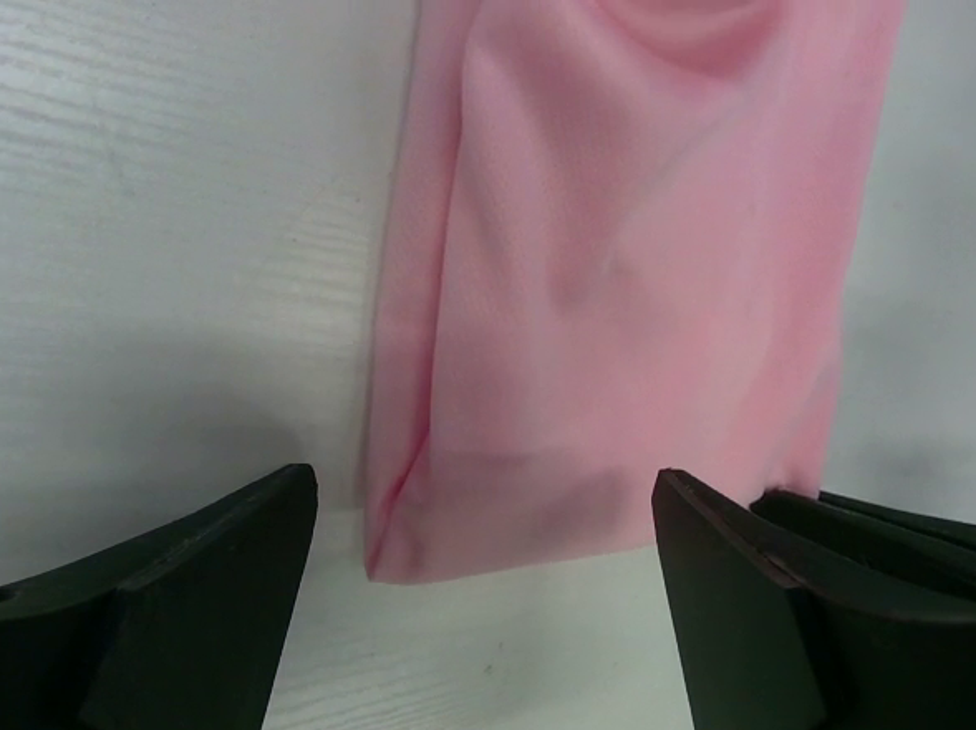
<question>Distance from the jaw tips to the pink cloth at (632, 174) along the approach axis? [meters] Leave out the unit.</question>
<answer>0.061</answer>
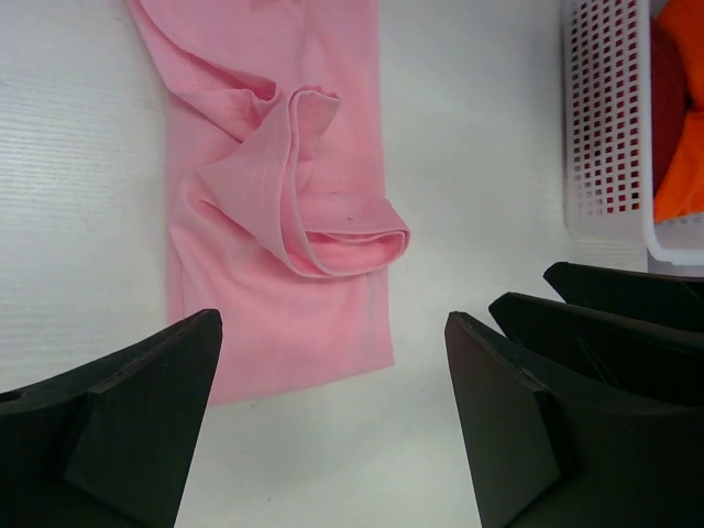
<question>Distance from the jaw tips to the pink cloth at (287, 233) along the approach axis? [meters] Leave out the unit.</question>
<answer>0.083</answer>
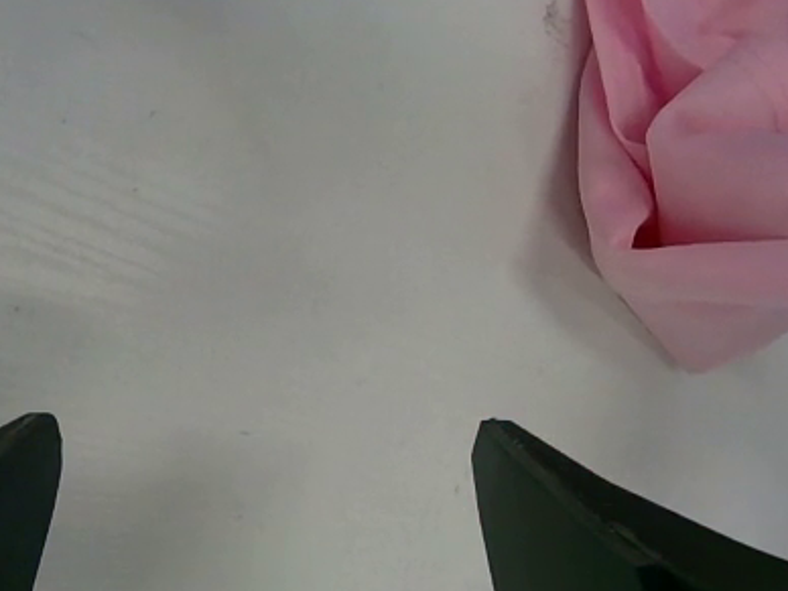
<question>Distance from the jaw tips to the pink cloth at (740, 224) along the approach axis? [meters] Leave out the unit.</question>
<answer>0.122</answer>
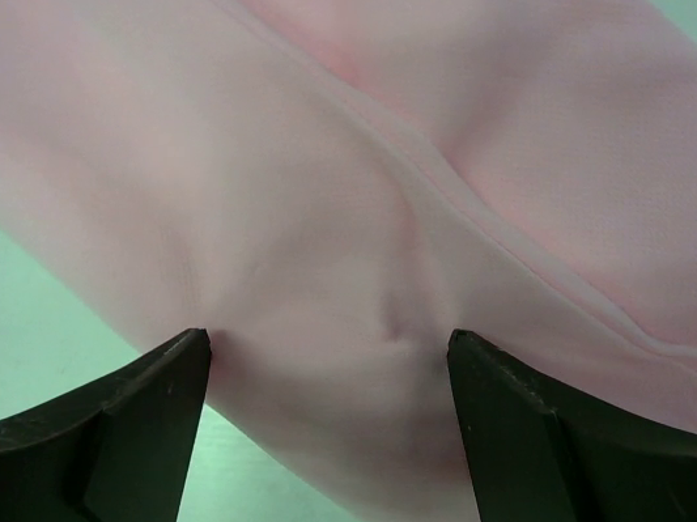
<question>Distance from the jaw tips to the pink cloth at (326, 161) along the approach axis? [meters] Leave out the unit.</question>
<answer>0.034</answer>
